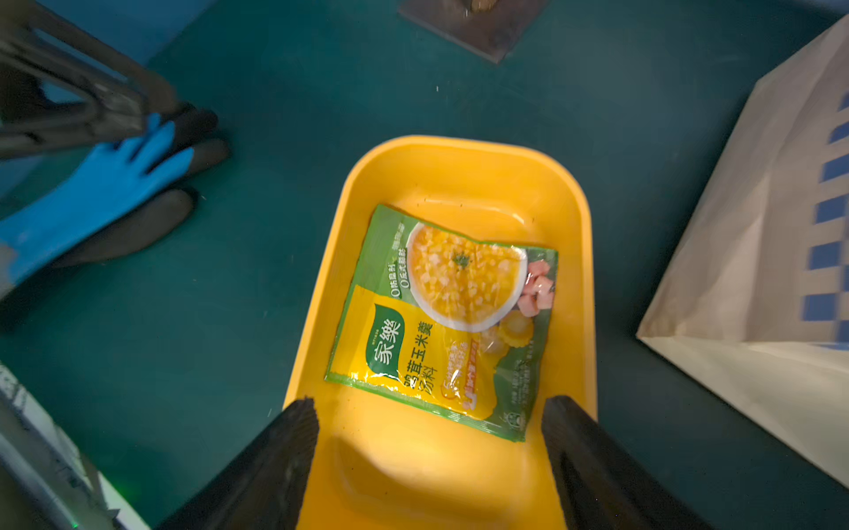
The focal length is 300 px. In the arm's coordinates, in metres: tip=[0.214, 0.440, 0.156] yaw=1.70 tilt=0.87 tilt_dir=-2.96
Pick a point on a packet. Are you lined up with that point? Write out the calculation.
Packet: pixel (443, 332)
Where the gripper would land if lowered vertically: (436, 405)
Gap right in the picture: about 0.006 m
Gap up in the picture: about 0.047 m
Picture right, in the arm's axes = (cos(yaw), sin(yaw)) = (cos(1.70), sin(1.70)) = (-0.129, 0.992)
Picture up, in the arm's axes = (-sin(yaw), cos(yaw)) = (-0.992, -0.129)
Move = gap right * picture right + gap up * picture up = 0.006 * (-0.129, 0.992) + 0.047 * (-0.992, -0.129) = (-0.047, 0.000) m
Target = tip + move = (0.214, 0.440) + (-0.047, 0.000) = (0.167, 0.440) m
Distance to move = sqrt((-0.047)^2 + 0.000^2) = 0.047 m
Lined up (within 0.02 m)? 0.047 >= 0.02, so no
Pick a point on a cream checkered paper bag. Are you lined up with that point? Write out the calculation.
Cream checkered paper bag: pixel (747, 317)
Where the gripper would land if lowered vertically: (436, 405)
Gap right in the picture: about 0.167 m
Gap up in the picture: about 0.043 m
Picture right, in the arm's axes = (cos(yaw), sin(yaw)) = (cos(1.70), sin(1.70)) = (-0.129, 0.992)
Picture up, in the arm's axes = (-sin(yaw), cos(yaw)) = (-0.992, -0.129)
Move = gap right * picture right + gap up * picture up = 0.167 * (-0.129, 0.992) + 0.043 * (-0.992, -0.129) = (-0.064, 0.160) m
Target = tip + move = (0.214, 0.440) + (-0.064, 0.160) = (0.150, 0.600) m
Distance to move = sqrt((-0.064)^2 + 0.160^2) = 0.172 m
Lined up (within 0.02 m)? 0.172 >= 0.02, so no
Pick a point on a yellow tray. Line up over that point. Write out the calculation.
Yellow tray: pixel (405, 468)
Where the gripper would land if lowered vertically: (436, 405)
Gap right in the picture: about -0.023 m
Gap up in the picture: about -0.038 m
Picture right, in the arm's axes = (cos(yaw), sin(yaw)) = (cos(1.70), sin(1.70)) = (-0.129, 0.992)
Picture up, in the arm's axes = (-sin(yaw), cos(yaw)) = (-0.992, -0.129)
Move = gap right * picture right + gap up * picture up = -0.023 * (-0.129, 0.992) + (-0.038) * (-0.992, -0.129) = (0.041, -0.018) m
Target = tip + move = (0.214, 0.440) + (0.041, -0.018) = (0.255, 0.422) m
Distance to move = sqrt(0.041^2 + (-0.018)^2) = 0.045 m
Lined up to begin with (within 0.02 m)? 0.045 >= 0.02, so no
